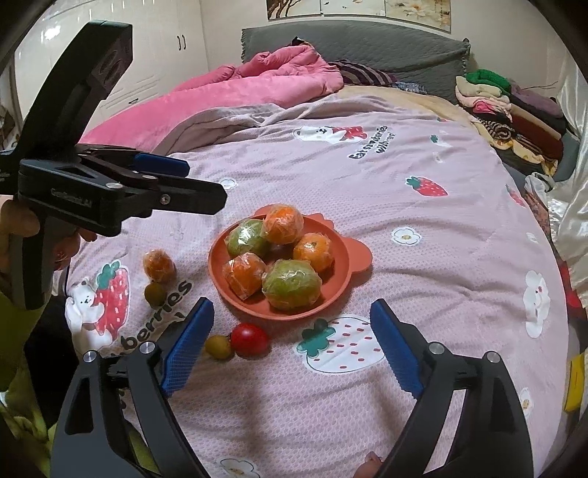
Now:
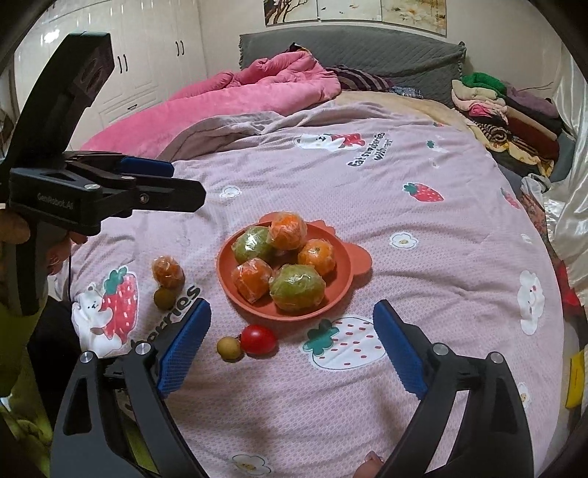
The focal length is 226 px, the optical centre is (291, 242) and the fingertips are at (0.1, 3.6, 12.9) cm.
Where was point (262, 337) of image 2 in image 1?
[253, 336]
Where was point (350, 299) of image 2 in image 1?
[348, 297]
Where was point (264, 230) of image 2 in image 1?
[258, 223]
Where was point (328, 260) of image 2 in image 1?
[325, 255]
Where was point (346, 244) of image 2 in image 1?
[345, 239]
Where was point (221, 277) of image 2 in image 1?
[212, 272]
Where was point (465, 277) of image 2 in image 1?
[470, 277]
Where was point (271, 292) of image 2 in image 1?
[263, 289]
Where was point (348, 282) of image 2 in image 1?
[346, 279]
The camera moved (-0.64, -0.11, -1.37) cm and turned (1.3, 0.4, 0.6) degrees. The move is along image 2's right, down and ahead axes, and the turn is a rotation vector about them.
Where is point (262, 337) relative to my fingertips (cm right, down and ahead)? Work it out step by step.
In image 1: (253, 336)
Lens distortion: small
With the camera's turn undone = (253, 336) rotated by (-1.3, -0.4, -0.6) degrees = (252, 343)
Parallax in x = 252 - 262 = -10 px
Pixels from centre = 252 - 291 = -39 px
Depth = (focal length * move right - pixels from centre * move ahead) / parallax = (226 * (-0.64) - (-39) * (-1.37)) / (-10) = (-144.64 - 53.43) / (-10) = -198.07 / (-10) = 19.8 cm
Right of the camera ≈ -2.8 cm
Down from the camera ≈ 8.9 cm
Offset = (right, down, depth) - fingertips = (-2.8, 8.9, 19.8) - (0.1, 3.6, 12.9) = (-2.9, 5.3, 6.9) cm
Between the fingers? no
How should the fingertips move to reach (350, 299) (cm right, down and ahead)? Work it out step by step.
In image 1: (348, 297)
Lens distortion: small
With the camera's turn undone = (348, 297) rotated by (-1.3, -0.4, -0.6) degrees = (347, 302)
Parallax in x = 347 - 350 = -3 px, too small to triangulate
Depth by eye ≈ 21.2 cm
Right of the camera ≈ 5.8 cm
Down from the camera ≈ 5.6 cm
Offset = (right, down, depth) - fingertips = (5.8, 5.6, 21.2) - (0.1, 3.6, 12.9) = (5.7, 2.0, 8.3) cm
Between the fingers? no
